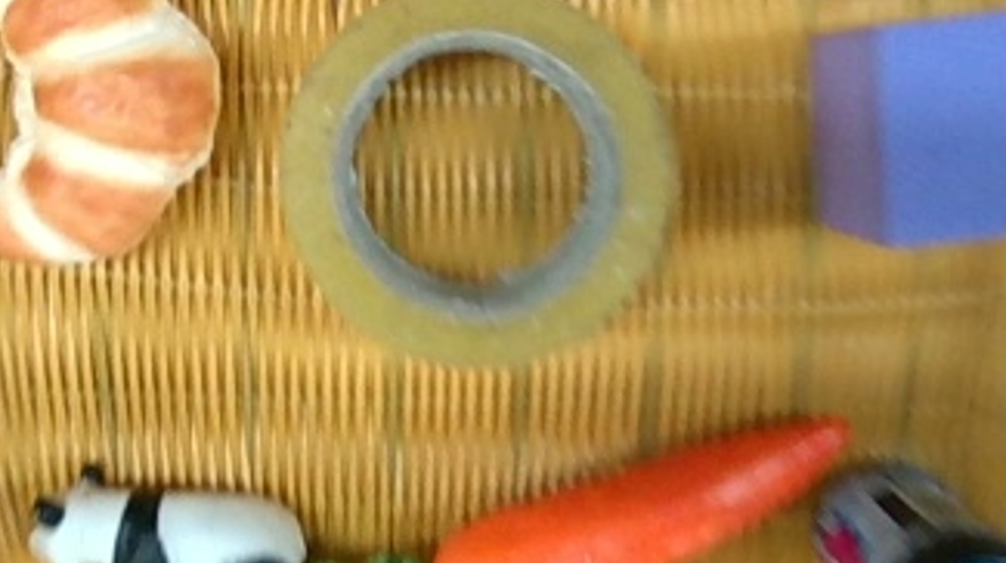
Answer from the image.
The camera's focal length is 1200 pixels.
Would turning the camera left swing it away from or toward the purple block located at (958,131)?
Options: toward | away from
away from
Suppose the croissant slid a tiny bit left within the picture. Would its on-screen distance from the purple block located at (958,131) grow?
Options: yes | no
yes
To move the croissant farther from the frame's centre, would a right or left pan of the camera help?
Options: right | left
right
